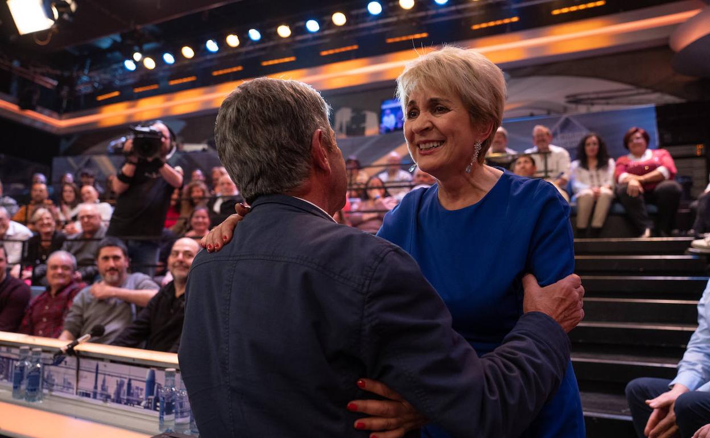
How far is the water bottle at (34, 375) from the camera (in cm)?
233.4
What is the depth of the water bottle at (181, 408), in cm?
194.7
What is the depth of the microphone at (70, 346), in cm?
224.6
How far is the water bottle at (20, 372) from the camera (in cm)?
238.5
